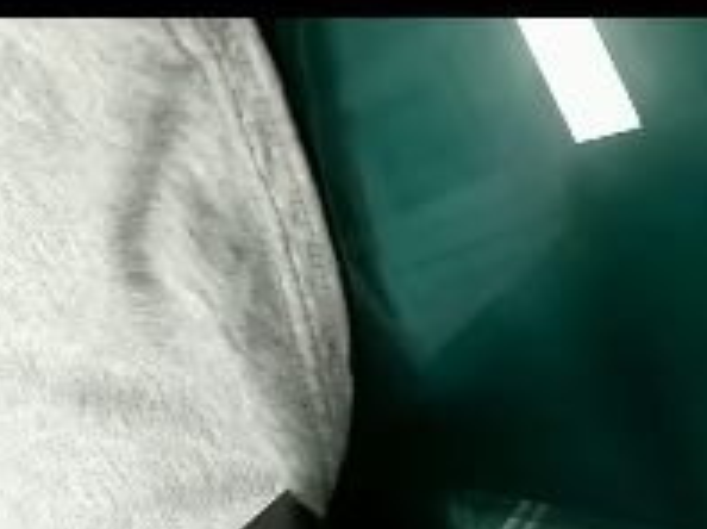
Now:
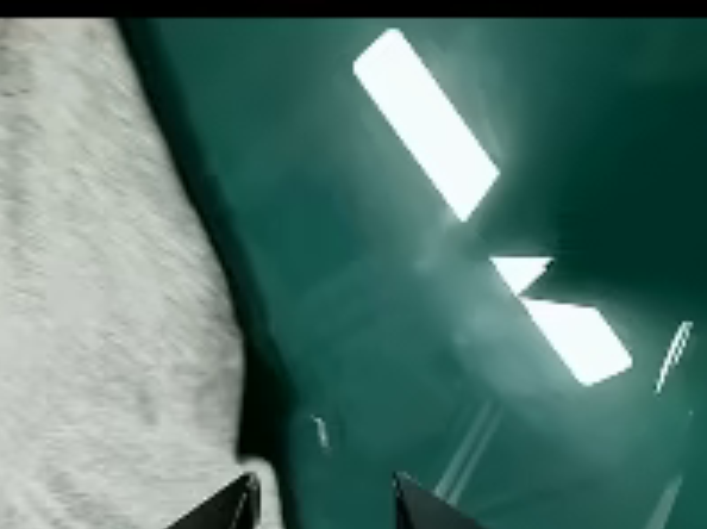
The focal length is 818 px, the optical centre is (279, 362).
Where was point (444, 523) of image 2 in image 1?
on the gripper
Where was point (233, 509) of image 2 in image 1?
on the gripper
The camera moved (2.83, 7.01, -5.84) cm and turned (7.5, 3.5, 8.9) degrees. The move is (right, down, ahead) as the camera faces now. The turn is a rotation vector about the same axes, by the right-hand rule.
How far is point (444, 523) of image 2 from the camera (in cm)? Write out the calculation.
Match in image 1: it moves with the camera, so can't triangulate
Depth ≈ 13.4 cm
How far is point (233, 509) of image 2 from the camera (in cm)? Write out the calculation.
Match in image 1: it moves with the camera, so can't triangulate
Depth ≈ 14.3 cm
